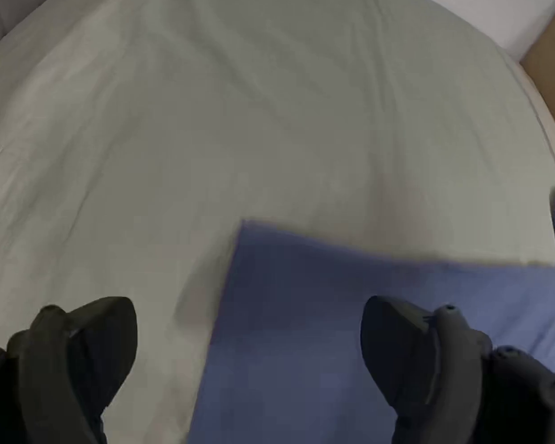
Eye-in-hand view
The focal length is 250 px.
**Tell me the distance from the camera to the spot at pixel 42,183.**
12.4 centimetres.

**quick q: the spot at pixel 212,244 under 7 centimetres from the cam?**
No.

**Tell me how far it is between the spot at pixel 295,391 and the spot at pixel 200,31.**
30.9 centimetres.

